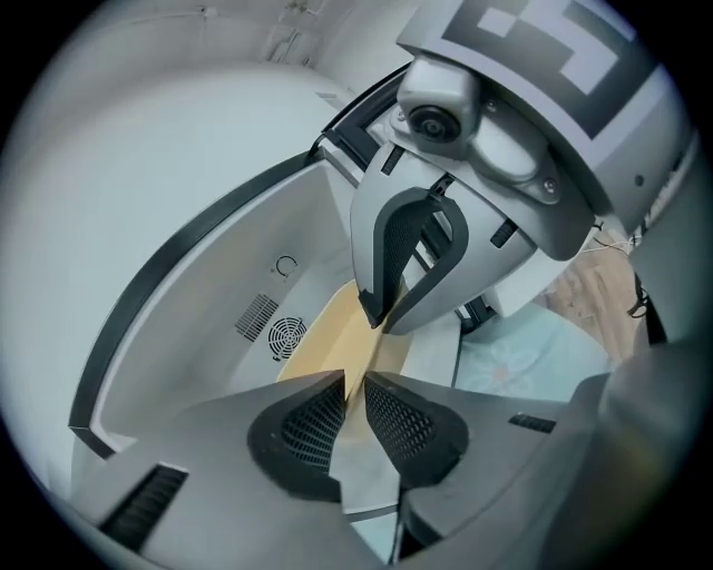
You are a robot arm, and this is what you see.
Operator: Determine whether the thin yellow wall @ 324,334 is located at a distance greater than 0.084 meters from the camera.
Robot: Yes
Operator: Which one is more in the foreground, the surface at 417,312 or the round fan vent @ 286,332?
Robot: The surface at 417,312 is closest.
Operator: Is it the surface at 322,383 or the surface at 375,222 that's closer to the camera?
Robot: The surface at 322,383, by the look of it.
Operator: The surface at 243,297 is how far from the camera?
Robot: I'd say 0.28 meters.
